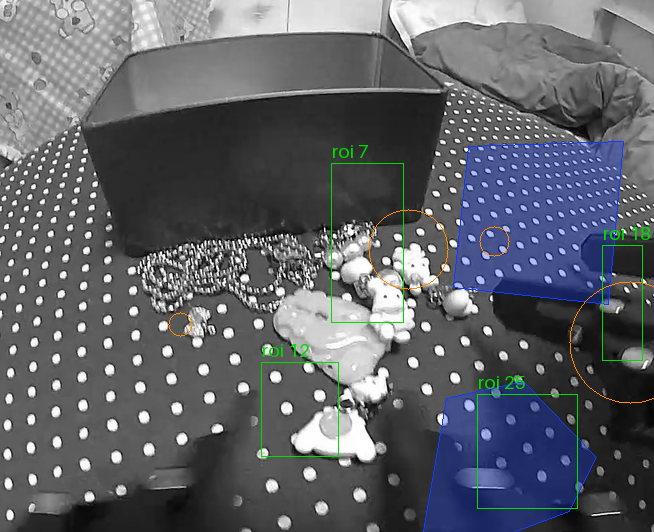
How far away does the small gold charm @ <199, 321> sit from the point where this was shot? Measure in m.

The estimated depth of the small gold charm @ <199, 321> from the camera is 0.145 m.

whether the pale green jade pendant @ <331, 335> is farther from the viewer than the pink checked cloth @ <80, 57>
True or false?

false

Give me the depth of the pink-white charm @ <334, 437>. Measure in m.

Measured from the camera, the pink-white charm @ <334, 437> is 0.117 m away.

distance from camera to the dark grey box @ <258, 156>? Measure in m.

Judging by eye, the dark grey box @ <258, 156> is 0.151 m from the camera.

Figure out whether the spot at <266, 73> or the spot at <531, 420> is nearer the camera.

Of the spot at <531, 420> and the spot at <266, 73>, the one in front from the camera's view is the spot at <531, 420>.

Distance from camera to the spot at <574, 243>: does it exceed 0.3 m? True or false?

false

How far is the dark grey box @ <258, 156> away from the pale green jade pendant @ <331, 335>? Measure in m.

The vector from the dark grey box @ <258, 156> to the pale green jade pendant @ <331, 335> has a length of 0.072 m.

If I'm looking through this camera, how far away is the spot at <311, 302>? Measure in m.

The estimated depth of the spot at <311, 302> from the camera is 0.150 m.

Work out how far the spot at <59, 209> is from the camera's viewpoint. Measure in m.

The spot at <59, 209> sits 0.194 m from the camera.

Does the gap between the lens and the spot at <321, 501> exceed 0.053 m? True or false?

true

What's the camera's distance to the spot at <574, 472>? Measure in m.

From the lens, the spot at <574, 472> is about 0.109 m away.

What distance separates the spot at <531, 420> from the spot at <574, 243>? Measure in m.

Measured in 3D, the distance from the spot at <531, 420> to the spot at <574, 243> is 0.116 m.

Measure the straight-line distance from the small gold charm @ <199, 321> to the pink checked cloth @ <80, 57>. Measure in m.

The real-world distance between the small gold charm @ <199, 321> and the pink checked cloth @ <80, 57> is approximately 0.852 m.

